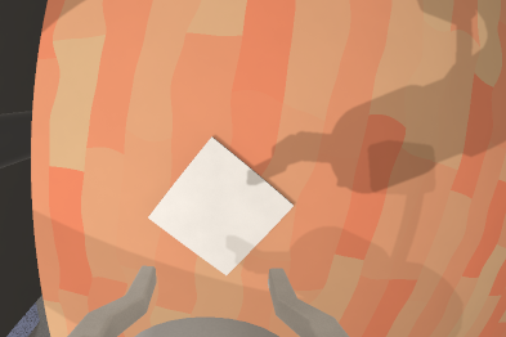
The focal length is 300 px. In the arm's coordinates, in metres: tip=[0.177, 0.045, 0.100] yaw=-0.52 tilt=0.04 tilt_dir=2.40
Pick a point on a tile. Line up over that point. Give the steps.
Tile: at (220, 207)
Spot straight below the gripper: (218, 214)
Error right in the picture ≈ 0.002 m
Error up in the picture ≈ 0.006 m
Picture right, in the arm's axes = (cos(yaw), sin(yaw)) = (cos(-0.52), sin(-0.52)) = (0.868, -0.497)
Picture up, in the arm's axes = (-sin(yaw), cos(yaw)) = (0.497, 0.868)
Move = error right × picture right + error up × picture up = 0.002 × (0.868, -0.497) + 0.006 × (0.497, 0.868) = (0.005, 0.004) m
Goal = tip + move = (0.177, 0.045) + (0.005, 0.004) = (0.182, 0.049) m
Distance to move = √(0.005² + 0.004²) = 0.006 m
Lined up to begin with (within 0.02 m)? 0.006 < 0.02, so yes
